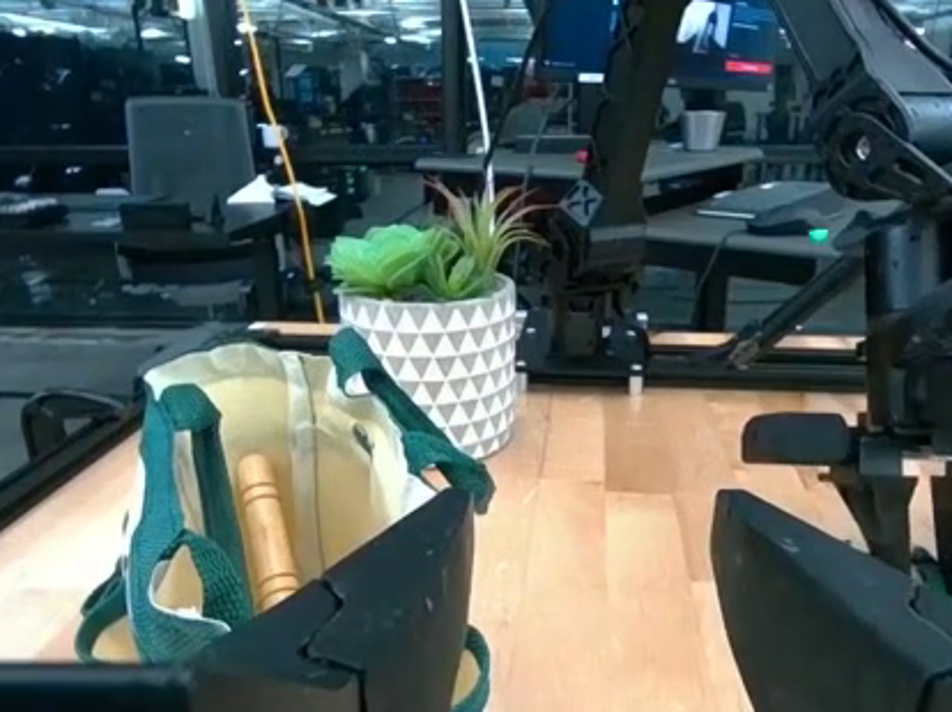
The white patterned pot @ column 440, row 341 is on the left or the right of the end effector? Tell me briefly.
The white patterned pot @ column 440, row 341? left.
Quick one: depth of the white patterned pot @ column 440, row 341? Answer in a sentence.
It's roughly 0.52 m from the lens.
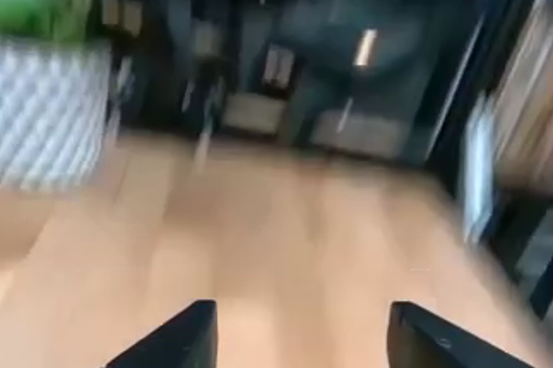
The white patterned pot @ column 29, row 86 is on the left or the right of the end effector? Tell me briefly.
The white patterned pot @ column 29, row 86? left.
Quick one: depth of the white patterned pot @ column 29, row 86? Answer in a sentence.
It's roughly 0.46 m from the lens.
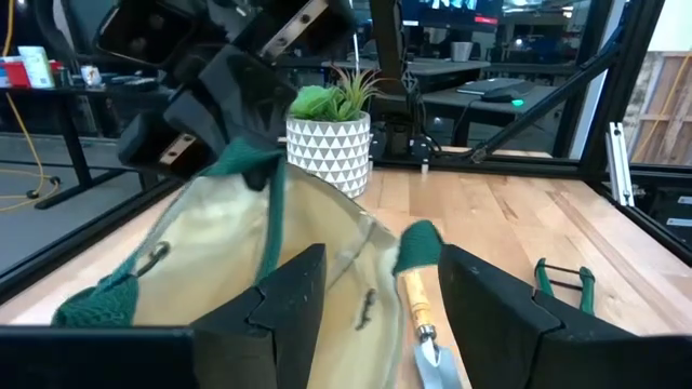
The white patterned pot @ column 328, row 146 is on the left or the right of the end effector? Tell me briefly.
The white patterned pot @ column 328, row 146? left.
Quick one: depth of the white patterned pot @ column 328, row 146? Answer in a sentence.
It's roughly 0.52 m from the lens.
